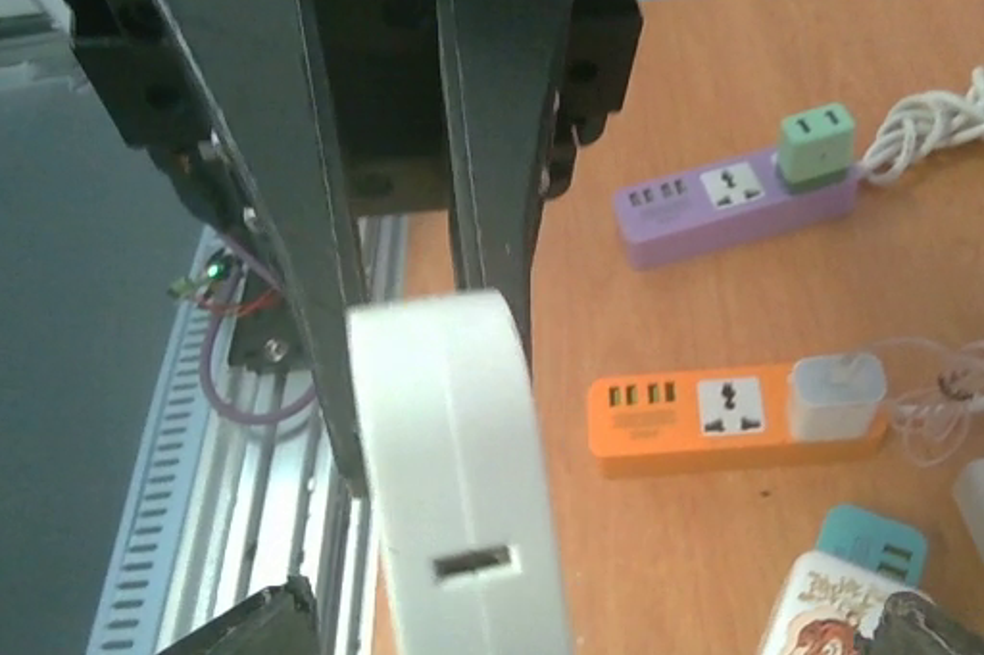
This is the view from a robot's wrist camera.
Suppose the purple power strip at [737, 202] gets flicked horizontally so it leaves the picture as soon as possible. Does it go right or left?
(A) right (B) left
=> (A)
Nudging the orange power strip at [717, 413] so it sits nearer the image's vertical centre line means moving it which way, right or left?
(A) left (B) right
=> (A)
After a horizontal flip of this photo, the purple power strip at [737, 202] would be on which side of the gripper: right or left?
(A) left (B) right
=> (A)
